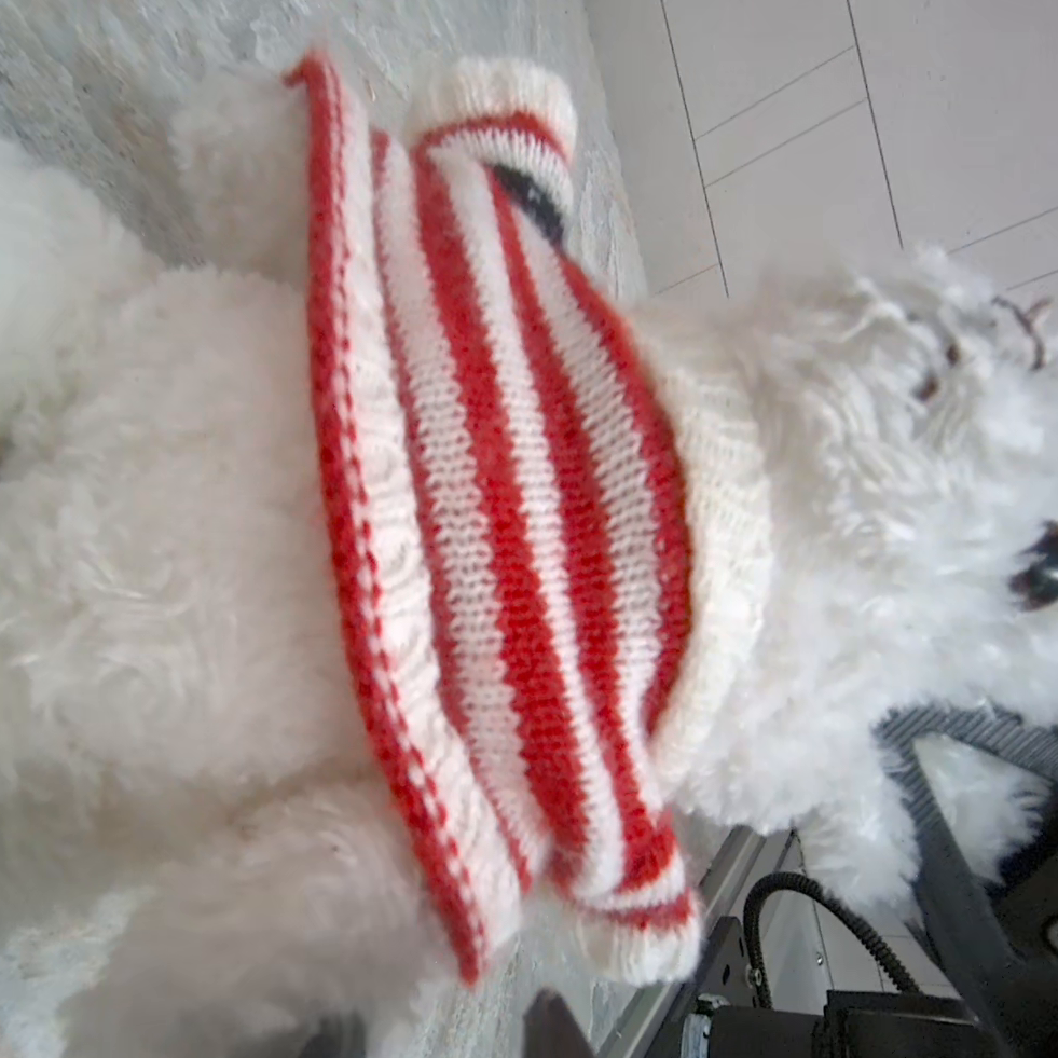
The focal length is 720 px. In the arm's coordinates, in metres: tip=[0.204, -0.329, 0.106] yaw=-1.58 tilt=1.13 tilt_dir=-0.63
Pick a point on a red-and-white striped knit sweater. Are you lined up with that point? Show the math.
Red-and-white striped knit sweater: at (503, 475)
Going straight down, the gripper lands at: (61, 992)
Offset right in the image ≈ -0.010 m (measured parallel to the ground, though from here the point appears right of the landing spot)
Offset up in the image ≈ 0.066 m
Image right, in the arm's axes = (cos(yaw), sin(yaw)) = (cos(-1.58), sin(-1.58)) = (-0.009, -1.000)
Image up, in the arm's axes = (-sin(yaw), cos(yaw)) = (1.000, -0.009)
Move = offset right × image right + offset up × image up = -0.010 × (-0.009, -1.000) + 0.066 × (1.000, -0.009) = (0.066, 0.009) m
Target = tip + move = (0.204, -0.329) + (0.066, 0.009) = (0.270, -0.320) m
Length of the move = √(0.066² + 0.009²) = 0.067 m
Lined up (within 0.02 m)? 0.067 ≥ 0.02, so no
